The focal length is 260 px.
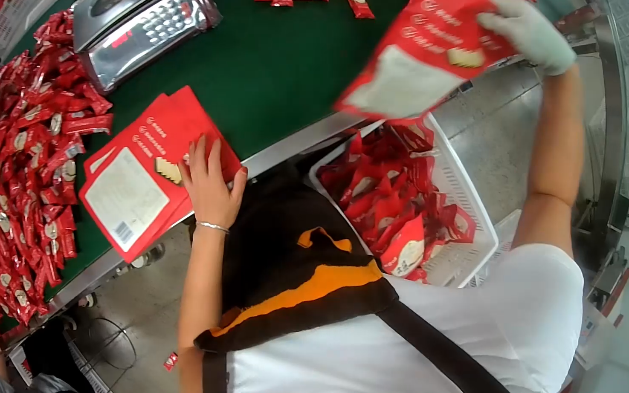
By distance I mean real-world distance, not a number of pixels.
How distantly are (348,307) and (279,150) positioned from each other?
348 millimetres

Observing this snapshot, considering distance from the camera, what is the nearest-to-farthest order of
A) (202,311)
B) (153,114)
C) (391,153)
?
1. (202,311)
2. (153,114)
3. (391,153)

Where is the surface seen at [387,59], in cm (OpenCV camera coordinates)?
(9.6, -18.1, 30.1)

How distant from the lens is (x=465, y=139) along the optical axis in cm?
128.3

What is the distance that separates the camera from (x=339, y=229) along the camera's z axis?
1.793 ft

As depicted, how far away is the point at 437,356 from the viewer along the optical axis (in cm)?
15.2

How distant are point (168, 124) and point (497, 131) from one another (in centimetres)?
168.9

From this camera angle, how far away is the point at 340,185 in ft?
2.584

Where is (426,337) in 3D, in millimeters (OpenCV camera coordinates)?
(89, 110, 170)

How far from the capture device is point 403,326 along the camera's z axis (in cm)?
18.8

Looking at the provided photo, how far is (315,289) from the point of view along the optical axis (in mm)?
264

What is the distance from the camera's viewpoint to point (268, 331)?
0.230 m

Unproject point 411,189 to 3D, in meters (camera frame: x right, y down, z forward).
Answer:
(0.405, -0.033, 1.042)

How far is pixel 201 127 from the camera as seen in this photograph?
0.458 meters

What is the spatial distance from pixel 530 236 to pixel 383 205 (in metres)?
0.546

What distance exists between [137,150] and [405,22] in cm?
51.2

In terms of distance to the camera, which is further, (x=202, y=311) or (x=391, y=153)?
(x=391, y=153)

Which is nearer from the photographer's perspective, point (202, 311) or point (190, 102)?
point (202, 311)

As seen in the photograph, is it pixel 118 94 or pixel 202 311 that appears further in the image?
pixel 118 94

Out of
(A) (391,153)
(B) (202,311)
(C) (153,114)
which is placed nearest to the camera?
(B) (202,311)

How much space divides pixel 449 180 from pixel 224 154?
82.8cm

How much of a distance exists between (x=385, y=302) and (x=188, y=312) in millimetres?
306

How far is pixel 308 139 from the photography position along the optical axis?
1.688ft
